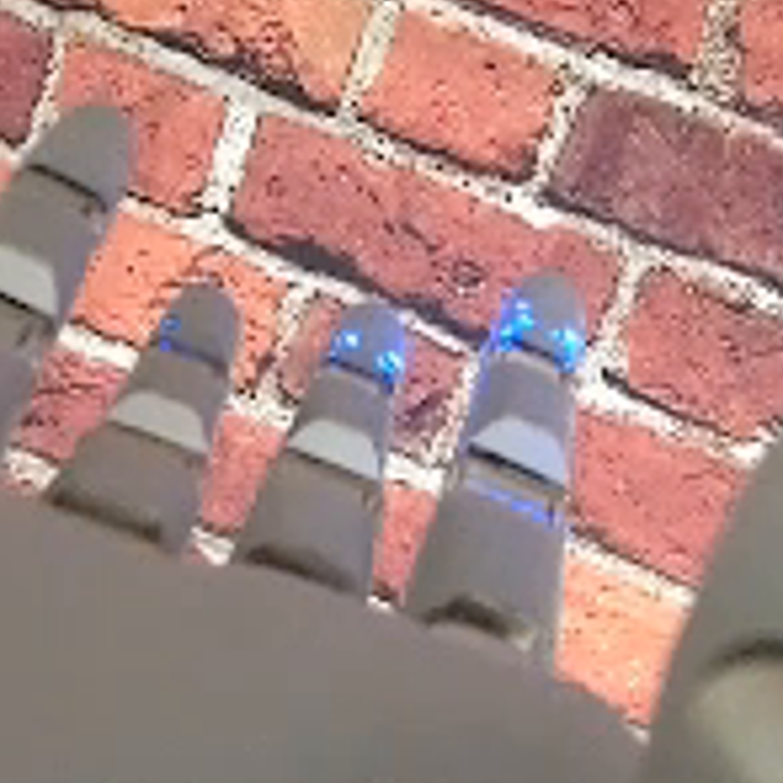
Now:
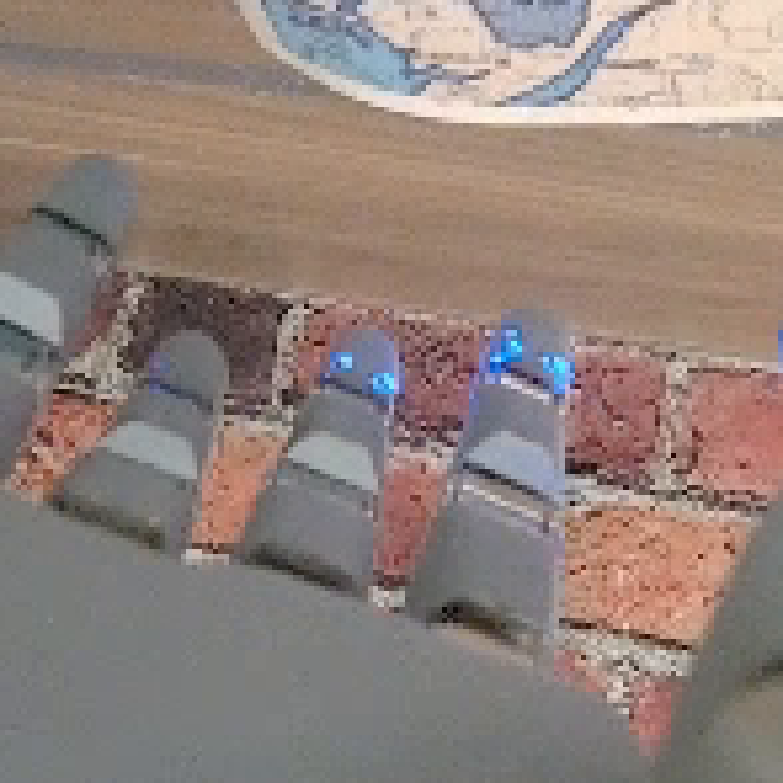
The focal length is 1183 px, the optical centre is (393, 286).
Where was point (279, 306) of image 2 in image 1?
out of view
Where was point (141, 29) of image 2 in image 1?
out of view
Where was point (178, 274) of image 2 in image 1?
out of view
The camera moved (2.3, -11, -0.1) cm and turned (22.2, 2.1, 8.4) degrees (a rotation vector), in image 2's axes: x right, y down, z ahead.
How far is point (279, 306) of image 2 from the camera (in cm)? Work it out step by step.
In image 1: out of view, so can't triangulate
Depth by eye ≈ 64.0 cm
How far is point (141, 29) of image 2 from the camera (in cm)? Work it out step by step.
In image 1: out of view, so can't triangulate
Depth by eye ≈ 36.6 cm
